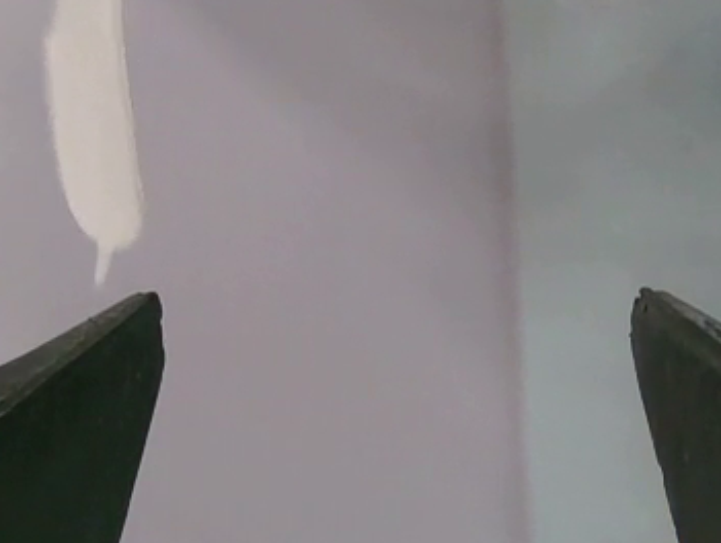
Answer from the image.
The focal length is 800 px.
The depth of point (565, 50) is 636 mm.
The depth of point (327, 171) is 752 mm.
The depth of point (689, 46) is 487 mm.
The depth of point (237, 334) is 743 mm.
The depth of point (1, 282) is 694 mm.
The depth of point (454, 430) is 795 mm.
